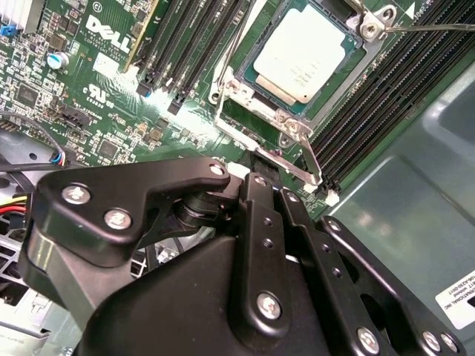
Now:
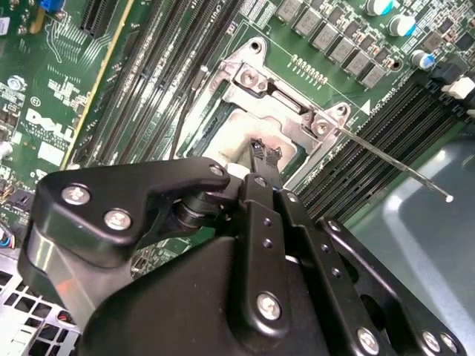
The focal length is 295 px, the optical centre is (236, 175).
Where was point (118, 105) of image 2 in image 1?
[177, 10]
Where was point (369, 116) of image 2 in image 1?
[413, 20]
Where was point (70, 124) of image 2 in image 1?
[128, 32]
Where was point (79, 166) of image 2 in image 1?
[137, 69]
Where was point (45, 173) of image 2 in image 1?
[98, 88]
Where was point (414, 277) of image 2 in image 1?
[465, 162]
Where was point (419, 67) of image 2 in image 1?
out of view
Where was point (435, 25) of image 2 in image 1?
out of view
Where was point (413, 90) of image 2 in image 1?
out of view
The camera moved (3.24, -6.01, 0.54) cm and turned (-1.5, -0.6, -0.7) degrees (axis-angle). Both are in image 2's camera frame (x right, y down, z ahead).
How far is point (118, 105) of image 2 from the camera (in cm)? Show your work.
In image 1: (177, 10)
Lens distortion: small
Without the rotation = (177, 10) rotated by (1.5, 0.6, 0.7) degrees = (181, -1)
Shift in y = -1 - 105 = -106 px
Pixels from centre = -1 - 175 = -176 px
Depth = (focal length * move down - pixels from centre * move ahead) / shift = (295 * (-6.01) - (-176) * 0.54) / (-106) = (-1772.95 - (-95.04)) / (-106) = -1677.91 / (-106) = 15.8 cm
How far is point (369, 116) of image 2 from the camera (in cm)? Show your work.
In image 1: (413, 20)
Lens distortion: small
Without the rotation = (413, 20) rotated by (1.5, 0.6, 0.7) degrees = (422, 11)
Shift in y = 11 - 116 = -105 px
Pixels from centre = 11 - 175 = -164 px
Depth = (focal length * move down - pixels from centre * move ahead) / shift = (295 * (-6.01) - (-164) * 0.54) / (-105) = (-1772.95 - (-88.56)) / (-105) = -1684.39 / (-105) = 16.0 cm
